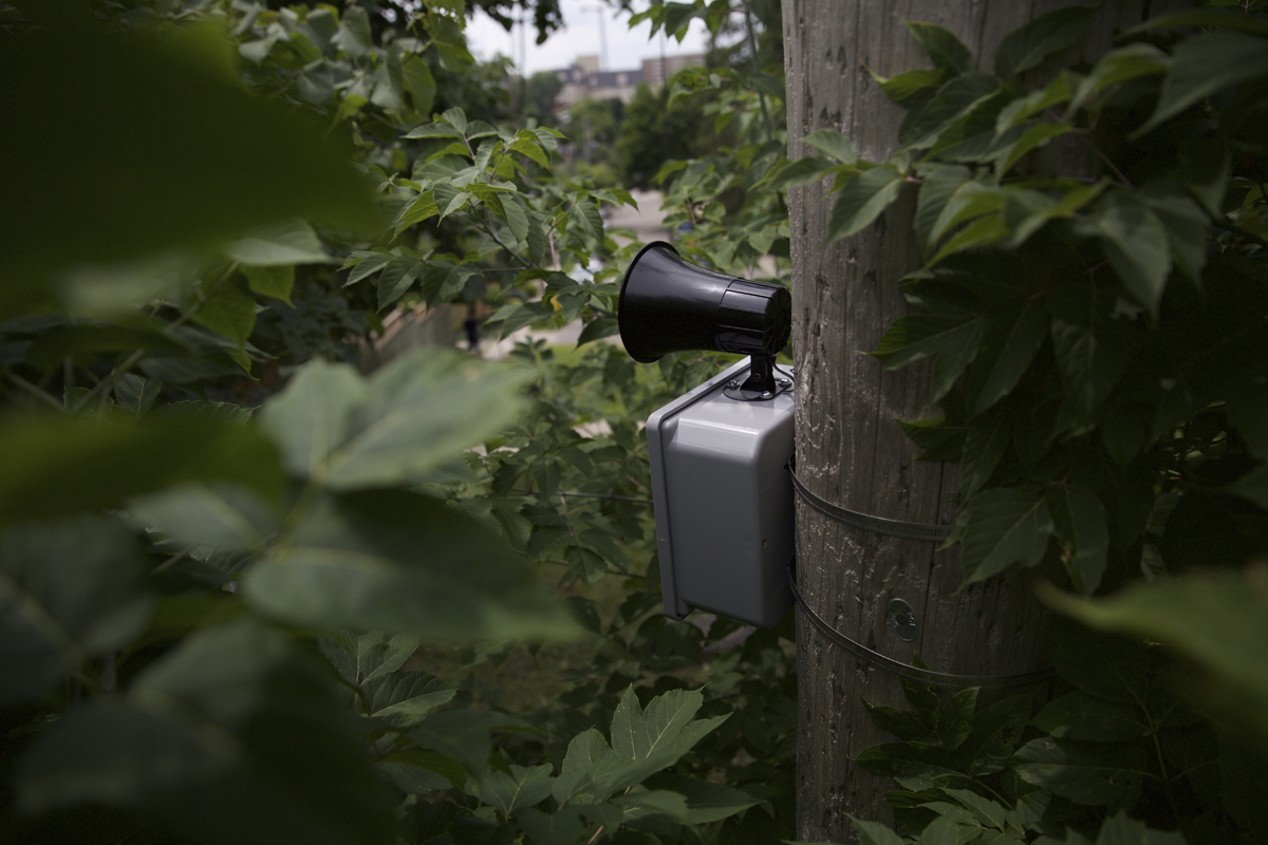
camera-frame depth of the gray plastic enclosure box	32 inches
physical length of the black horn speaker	7 inches
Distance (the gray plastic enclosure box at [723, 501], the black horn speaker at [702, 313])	8 inches
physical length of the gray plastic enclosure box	10 inches
